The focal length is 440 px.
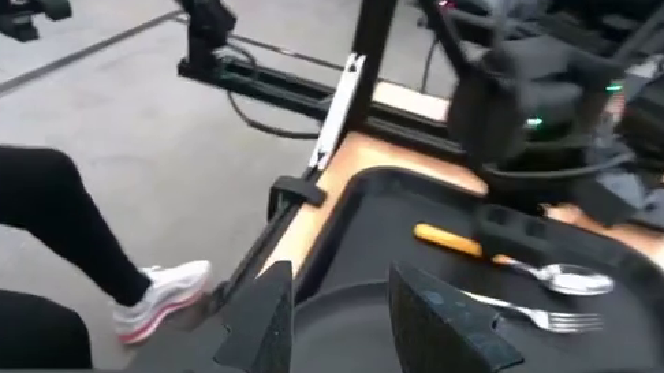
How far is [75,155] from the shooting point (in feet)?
5.695

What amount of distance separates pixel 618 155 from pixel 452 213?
182mm

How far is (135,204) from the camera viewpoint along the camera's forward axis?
157.7cm

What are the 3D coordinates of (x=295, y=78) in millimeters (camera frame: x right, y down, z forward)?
(-57, -166, 682)

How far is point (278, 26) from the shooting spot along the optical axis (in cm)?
316.0

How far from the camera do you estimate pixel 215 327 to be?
67 millimetres

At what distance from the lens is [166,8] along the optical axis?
3.110m

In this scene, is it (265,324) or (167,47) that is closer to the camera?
(265,324)

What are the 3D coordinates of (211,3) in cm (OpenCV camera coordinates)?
(-16.7, -25.1, 60.2)

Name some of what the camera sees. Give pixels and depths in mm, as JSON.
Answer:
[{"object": "pale shoe", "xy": [166, 287], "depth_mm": 1096}]

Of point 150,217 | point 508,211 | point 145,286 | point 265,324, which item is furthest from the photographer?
point 150,217

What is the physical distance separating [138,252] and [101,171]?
0.471 meters

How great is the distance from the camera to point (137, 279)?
3.250 feet

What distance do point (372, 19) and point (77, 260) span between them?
70.5 cm

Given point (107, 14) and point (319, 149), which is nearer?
point (319, 149)

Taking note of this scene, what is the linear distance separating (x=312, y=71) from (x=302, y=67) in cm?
7.5

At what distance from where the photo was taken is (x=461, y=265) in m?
0.456

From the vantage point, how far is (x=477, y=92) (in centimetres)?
29.5
